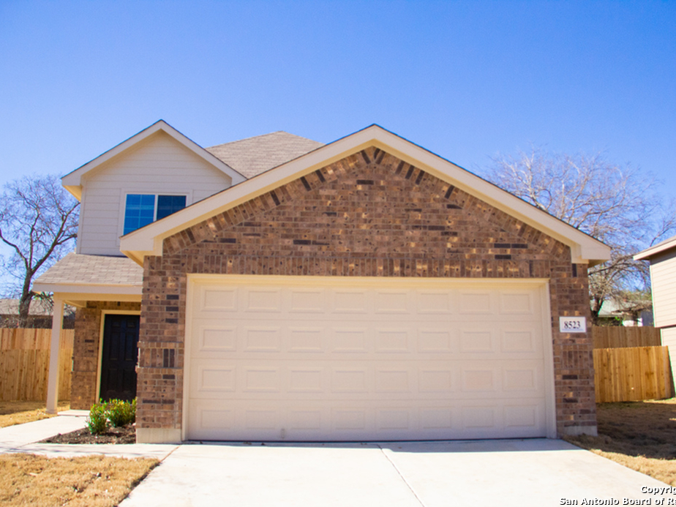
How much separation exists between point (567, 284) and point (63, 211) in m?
30.2

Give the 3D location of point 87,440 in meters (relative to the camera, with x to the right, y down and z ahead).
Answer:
(-3.71, 2.76, 8.36)

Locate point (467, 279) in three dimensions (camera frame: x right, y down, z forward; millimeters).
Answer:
(2031, 400, 8837)

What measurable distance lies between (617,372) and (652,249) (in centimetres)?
472

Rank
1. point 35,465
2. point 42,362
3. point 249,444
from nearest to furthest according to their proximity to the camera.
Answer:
point 35,465 → point 249,444 → point 42,362

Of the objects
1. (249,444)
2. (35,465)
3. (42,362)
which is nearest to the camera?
(35,465)

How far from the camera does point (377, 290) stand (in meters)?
8.93

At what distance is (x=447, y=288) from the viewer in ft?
29.6

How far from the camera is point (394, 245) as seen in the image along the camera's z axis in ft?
29.0

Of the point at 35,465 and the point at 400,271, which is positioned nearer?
the point at 35,465

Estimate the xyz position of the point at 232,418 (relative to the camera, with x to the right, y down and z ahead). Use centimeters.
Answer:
(-159, 249, 852)

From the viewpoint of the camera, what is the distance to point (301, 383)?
8617 millimetres

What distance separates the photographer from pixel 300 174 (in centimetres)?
891

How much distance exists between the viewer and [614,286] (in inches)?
1116

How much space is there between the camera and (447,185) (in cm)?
911

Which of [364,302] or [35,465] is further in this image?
[364,302]

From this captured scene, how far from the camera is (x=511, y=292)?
29.7ft

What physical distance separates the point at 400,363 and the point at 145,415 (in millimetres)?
3866

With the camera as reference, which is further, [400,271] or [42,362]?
[42,362]

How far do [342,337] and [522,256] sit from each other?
314 cm

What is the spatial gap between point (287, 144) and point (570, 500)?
12702mm

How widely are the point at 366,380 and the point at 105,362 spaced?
22.8 feet

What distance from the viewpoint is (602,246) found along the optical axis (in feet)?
29.3
